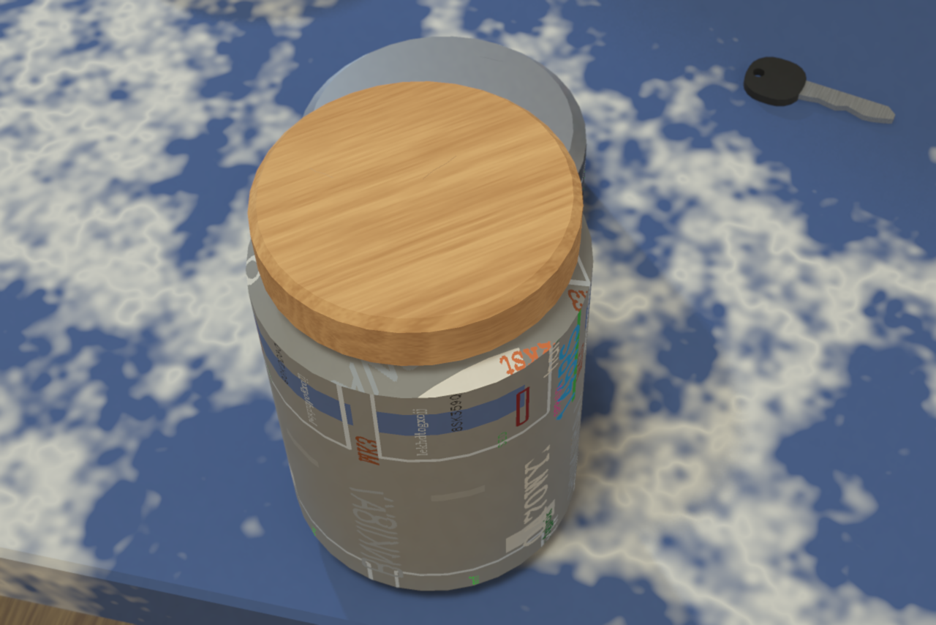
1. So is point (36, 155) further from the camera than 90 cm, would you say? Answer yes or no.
No.
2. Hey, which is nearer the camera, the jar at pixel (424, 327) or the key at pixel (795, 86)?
The jar.
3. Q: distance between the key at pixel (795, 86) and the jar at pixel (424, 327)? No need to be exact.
Approx. 24 cm.
